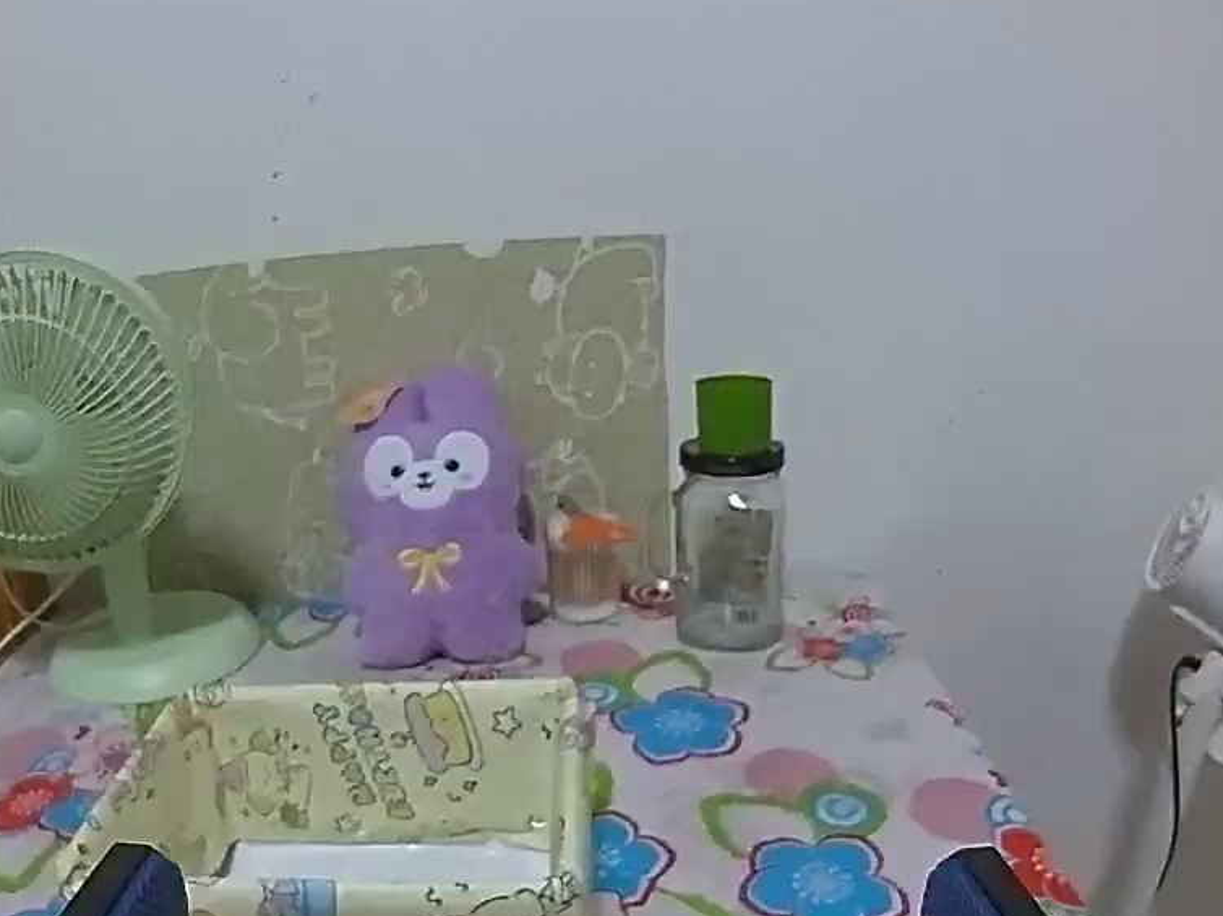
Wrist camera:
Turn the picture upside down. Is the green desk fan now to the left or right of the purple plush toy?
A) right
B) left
A) right

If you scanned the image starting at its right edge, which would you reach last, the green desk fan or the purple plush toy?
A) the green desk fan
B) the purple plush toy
A) the green desk fan

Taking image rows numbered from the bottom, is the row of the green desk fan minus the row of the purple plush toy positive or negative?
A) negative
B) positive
B) positive

